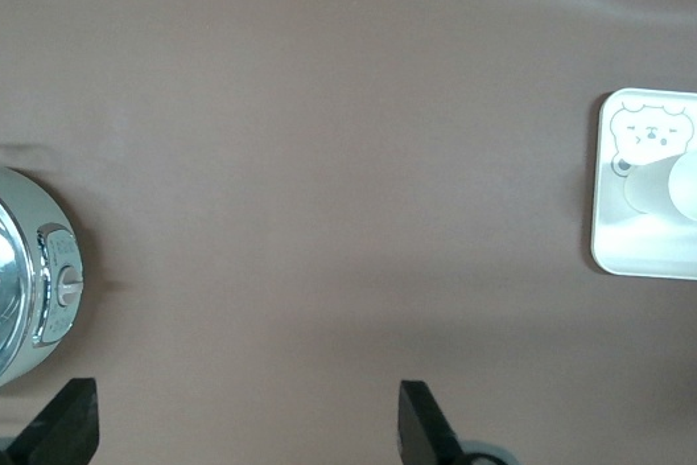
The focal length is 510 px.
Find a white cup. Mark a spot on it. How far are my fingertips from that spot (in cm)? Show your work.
Where the fingertips would meet: at (248, 408), depth ≈ 16.4 cm
White cup: at (662, 188), depth ≈ 54.0 cm
Ahead = object depth − fingertip depth = 54.0 − 16.4 = 37.6 cm
Right of the fingertips ≈ 41.7 cm
Down from the fingertips ≈ -9.0 cm
Distance = √(ahead² + right² + down²) = √(37.6² + 41.7² + (-9.0)²) = 56.9 cm
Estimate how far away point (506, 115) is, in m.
0.61
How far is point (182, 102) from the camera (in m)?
0.60
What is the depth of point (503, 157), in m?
0.61
